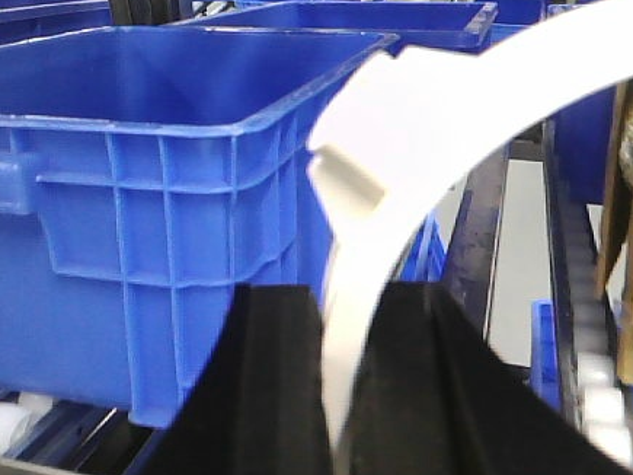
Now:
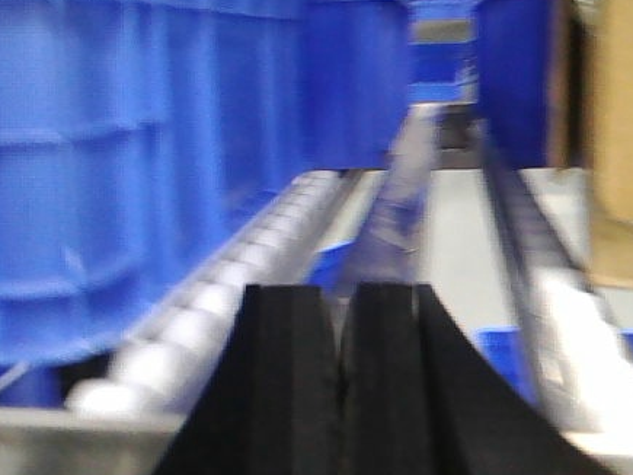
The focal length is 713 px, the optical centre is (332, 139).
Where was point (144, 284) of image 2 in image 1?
hidden
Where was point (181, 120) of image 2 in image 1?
[301, 225]
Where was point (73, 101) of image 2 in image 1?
[238, 253]
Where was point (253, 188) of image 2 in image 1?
hidden
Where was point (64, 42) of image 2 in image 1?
[235, 217]
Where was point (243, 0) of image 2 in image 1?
hidden
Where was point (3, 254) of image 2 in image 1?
[187, 353]
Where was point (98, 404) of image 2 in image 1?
hidden
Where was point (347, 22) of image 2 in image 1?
hidden
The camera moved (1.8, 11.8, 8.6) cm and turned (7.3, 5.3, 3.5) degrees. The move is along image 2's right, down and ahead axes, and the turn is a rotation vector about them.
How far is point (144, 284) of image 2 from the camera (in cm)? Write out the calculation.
Same point in image 1: hidden, so can't triangulate
Estimated depth: about 29.1 cm
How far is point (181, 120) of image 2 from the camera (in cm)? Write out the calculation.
Same point in image 1: (301, 225)
Lens distortion: small
With the camera's turn undone = (301, 225) rotated by (-7.3, -5.3, -3.5) degrees = (241, 324)
Parallax in y = 324 - 120 = 204 px
Pixels from centre = 324 - 139 = 185 px
Depth = (focal length * move down - pixels from centre * move ahead) / parallax = (713 * 11.8 - 185 * 8.6) / 204 = (8413.4 - 1591) / 204 = 6822.4 / 204 = 33.4 cm
